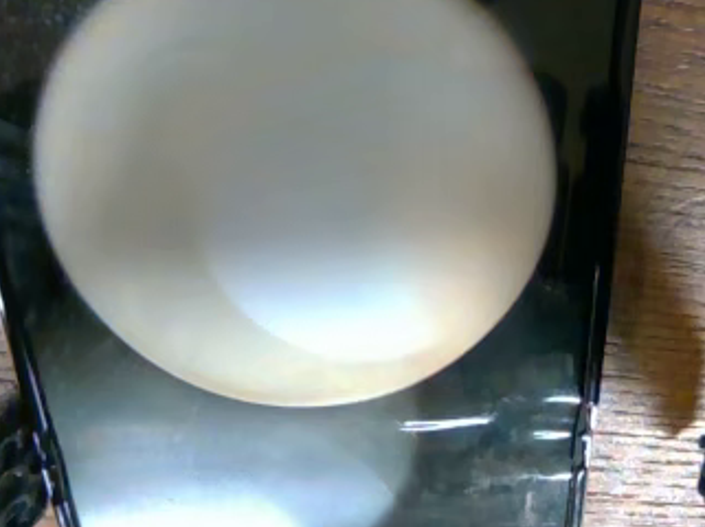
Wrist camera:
In the left-right direction, how far is the phone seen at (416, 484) from the fingers? Answer in metres. Tell me briefly. It's 0.004 meters right.
how much up/down does the arm need to go, in the gripper frame, to face the phone straight on
Answer in metres. Tell me briefly. Should be 0.009 meters down.
